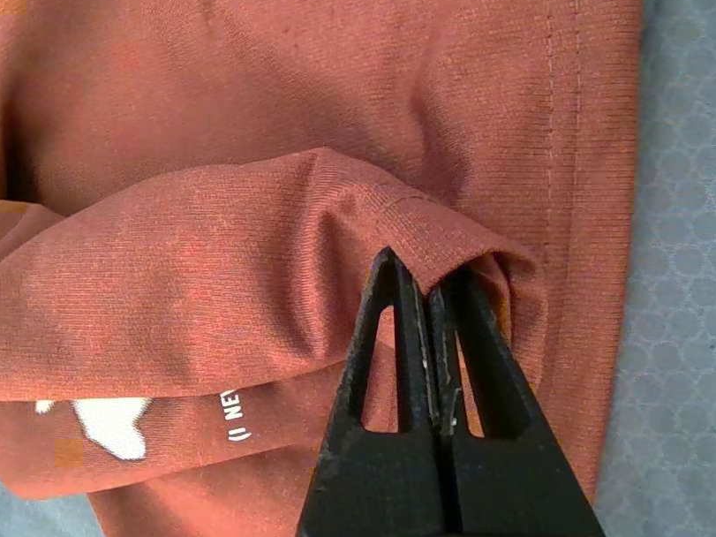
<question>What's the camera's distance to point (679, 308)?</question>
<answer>13.2 centimetres.</answer>
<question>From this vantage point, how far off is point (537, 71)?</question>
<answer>13.7 centimetres.</answer>
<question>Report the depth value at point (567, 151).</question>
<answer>13.6 centimetres.</answer>
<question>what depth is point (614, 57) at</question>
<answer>13.0 centimetres.</answer>
